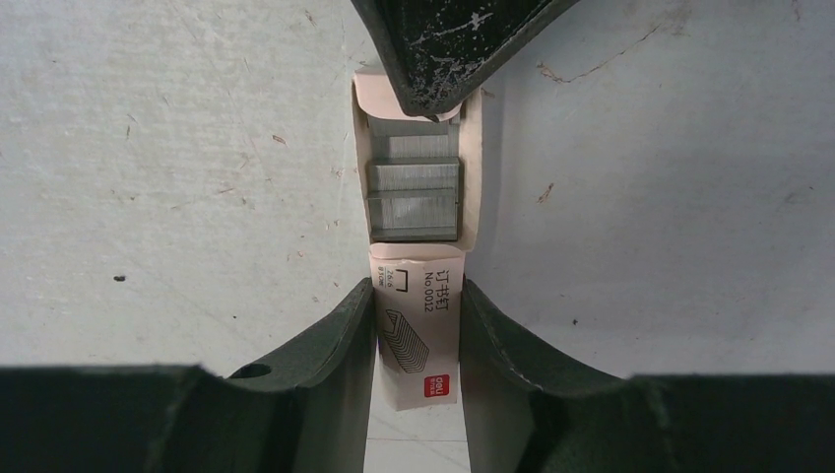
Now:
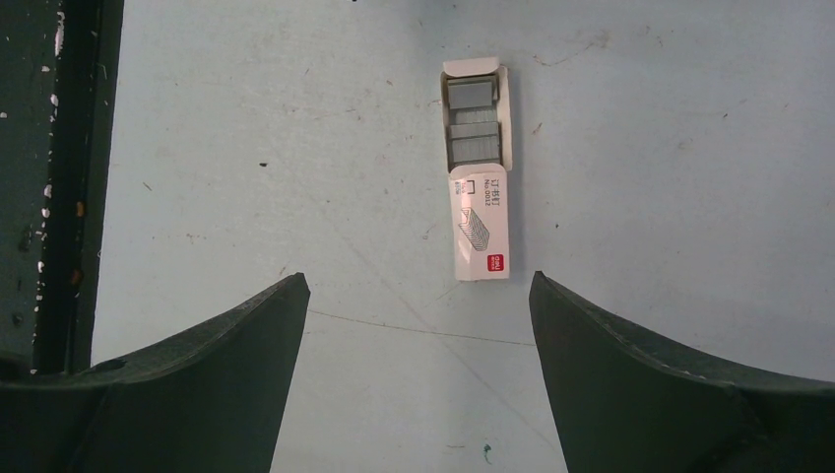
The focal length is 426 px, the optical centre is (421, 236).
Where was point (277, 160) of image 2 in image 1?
[137, 270]
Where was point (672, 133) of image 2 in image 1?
[779, 180]
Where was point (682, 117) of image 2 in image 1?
[805, 153]
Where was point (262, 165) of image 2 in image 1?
[118, 279]
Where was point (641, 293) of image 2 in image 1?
hidden
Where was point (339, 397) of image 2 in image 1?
out of view
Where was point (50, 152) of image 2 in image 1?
out of view
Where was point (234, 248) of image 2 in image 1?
hidden
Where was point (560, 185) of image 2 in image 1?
[583, 271]
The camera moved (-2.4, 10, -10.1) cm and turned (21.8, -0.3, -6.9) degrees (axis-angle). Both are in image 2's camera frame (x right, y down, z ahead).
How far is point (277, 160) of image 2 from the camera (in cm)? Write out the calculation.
Match in image 1: (137, 270)
Lens distortion: small
With the camera's turn undone = (137, 270) rotated by (-21.8, 0.3, 6.9) degrees = (101, 406)
Shift in y = 406 − 160 = 246 px
Pixels from centre = 406 − 236 = 170 px
Depth = (focal length × move down − pixels from centre × move ahead) / shift = (426 × 10 − 170 × (-10.1)) / 246 = (4260 − (-1717)) / 246 = 5977 / 246 = 24.3 cm
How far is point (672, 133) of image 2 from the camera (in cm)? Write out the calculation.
Match in image 1: (779, 180)
Lens distortion: small
With the camera's turn undone = (779, 180) rotated by (-21.8, 0.3, 6.9) degrees = (793, 391)
Shift in y = 391 − 133 = 258 px
Pixels from centre = 391 − 236 = 155 px
Depth = (focal length × move down − pixels from centre × move ahead) / shift = (426 × 10 − 155 × (-10.1)) / 258 = (4260 − (-1565.5)) / 258 = 5825.5 / 258 = 22.6 cm
